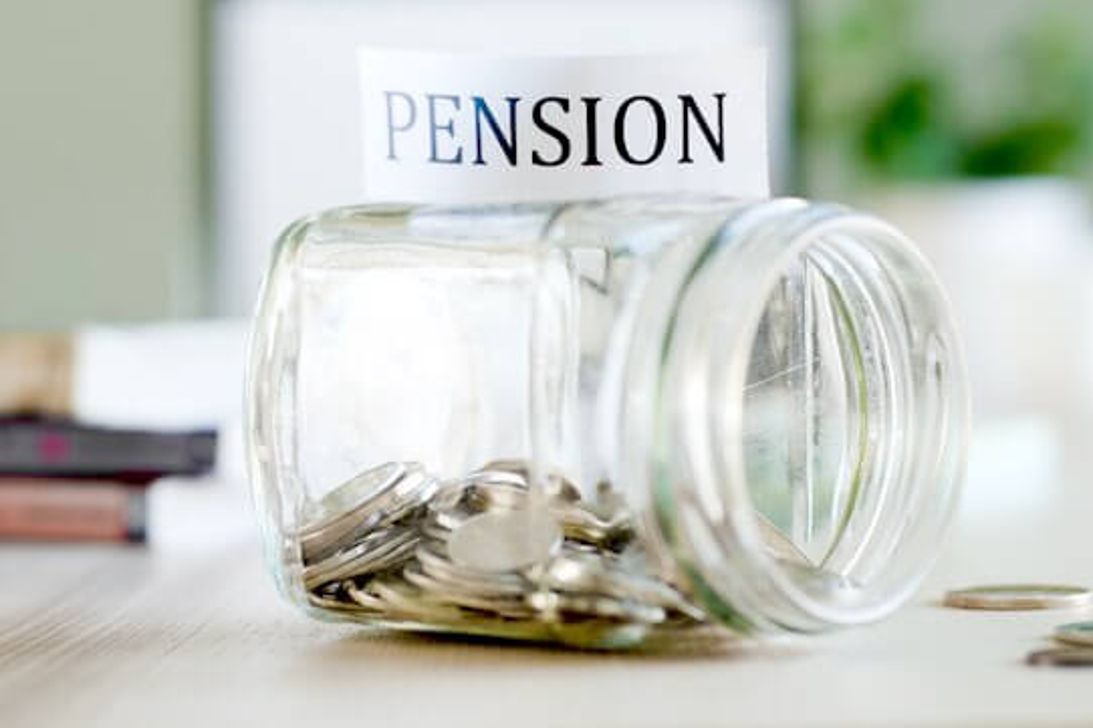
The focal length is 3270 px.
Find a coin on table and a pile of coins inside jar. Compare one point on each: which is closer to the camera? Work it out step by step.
Coin on table: pixel (1019, 597), depth ≈ 56.9 cm
Pile of coins inside jar: pixel (487, 557), depth ≈ 50.8 cm
Comparison: 50.8 < 56.9
Closer to the camera: pile of coins inside jar
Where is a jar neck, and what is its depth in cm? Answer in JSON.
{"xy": [795, 414], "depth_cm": 54.7}
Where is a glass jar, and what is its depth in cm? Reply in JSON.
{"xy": [603, 416], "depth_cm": 49.9}
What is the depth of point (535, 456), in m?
0.506
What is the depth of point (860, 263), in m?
0.540
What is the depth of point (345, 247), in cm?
53.8
